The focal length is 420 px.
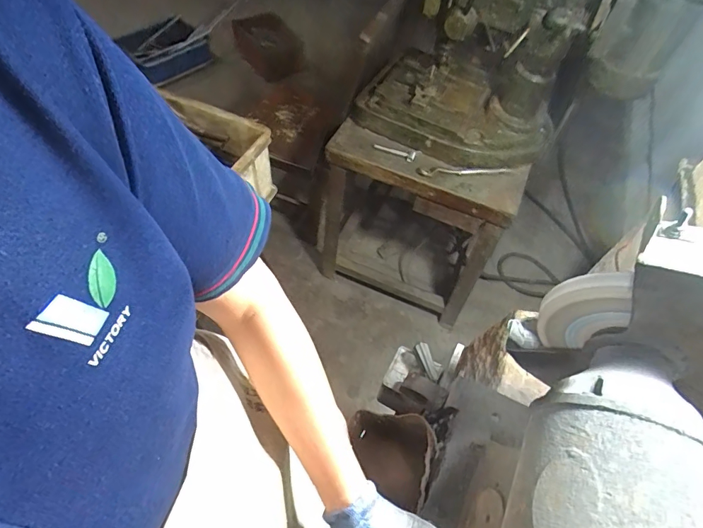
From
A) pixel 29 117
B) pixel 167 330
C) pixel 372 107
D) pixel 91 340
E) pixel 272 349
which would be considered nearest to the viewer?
pixel 29 117

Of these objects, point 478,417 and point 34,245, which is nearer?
point 34,245

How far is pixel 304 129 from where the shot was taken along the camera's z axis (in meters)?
1.43

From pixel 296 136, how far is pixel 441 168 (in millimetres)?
579

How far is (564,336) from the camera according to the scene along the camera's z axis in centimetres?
49.2

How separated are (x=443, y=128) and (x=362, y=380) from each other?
85.9 cm

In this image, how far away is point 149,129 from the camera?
0.22 metres

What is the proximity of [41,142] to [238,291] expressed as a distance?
0.20m

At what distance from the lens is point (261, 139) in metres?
0.78

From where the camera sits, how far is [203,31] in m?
2.38

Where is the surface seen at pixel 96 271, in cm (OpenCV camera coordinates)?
(-11.9, 0.3, 19.4)

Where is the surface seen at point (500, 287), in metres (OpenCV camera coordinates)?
(0.600, 0.093, 1.681)

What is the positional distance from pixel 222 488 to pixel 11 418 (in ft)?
0.63

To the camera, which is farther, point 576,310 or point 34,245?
point 576,310

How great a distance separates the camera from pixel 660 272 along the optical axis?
0.35 meters

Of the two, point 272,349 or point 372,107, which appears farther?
point 372,107

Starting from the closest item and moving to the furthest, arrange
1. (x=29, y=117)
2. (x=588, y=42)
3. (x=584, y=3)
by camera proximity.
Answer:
(x=29, y=117) < (x=584, y=3) < (x=588, y=42)

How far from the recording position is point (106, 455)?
0.21 m

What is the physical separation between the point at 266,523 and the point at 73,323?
0.875 ft

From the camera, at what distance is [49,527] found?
18.4cm

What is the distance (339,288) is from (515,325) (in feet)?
3.58

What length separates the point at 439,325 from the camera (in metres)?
1.59

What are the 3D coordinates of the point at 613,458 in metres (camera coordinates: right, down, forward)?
(0.201, 0.150, 0.321)
